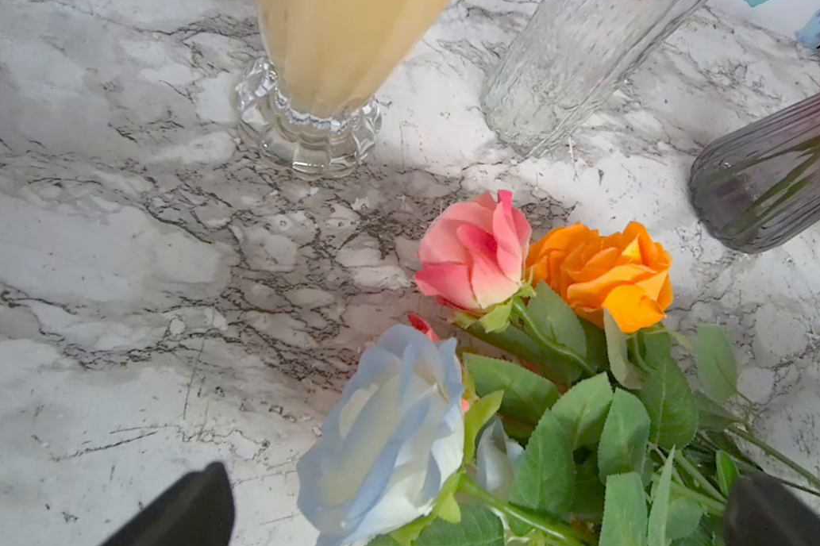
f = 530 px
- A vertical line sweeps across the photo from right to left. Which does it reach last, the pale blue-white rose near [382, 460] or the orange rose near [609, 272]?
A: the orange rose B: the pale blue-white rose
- B
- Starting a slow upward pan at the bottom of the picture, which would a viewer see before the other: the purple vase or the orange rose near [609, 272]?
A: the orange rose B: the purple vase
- A
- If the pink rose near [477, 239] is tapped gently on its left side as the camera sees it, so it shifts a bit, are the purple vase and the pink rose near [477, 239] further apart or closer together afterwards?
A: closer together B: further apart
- A
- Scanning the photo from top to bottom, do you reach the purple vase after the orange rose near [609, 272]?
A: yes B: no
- B
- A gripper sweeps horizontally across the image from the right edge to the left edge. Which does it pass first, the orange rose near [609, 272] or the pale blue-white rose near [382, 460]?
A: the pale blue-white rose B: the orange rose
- B
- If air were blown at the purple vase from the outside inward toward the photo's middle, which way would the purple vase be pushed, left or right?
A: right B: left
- B
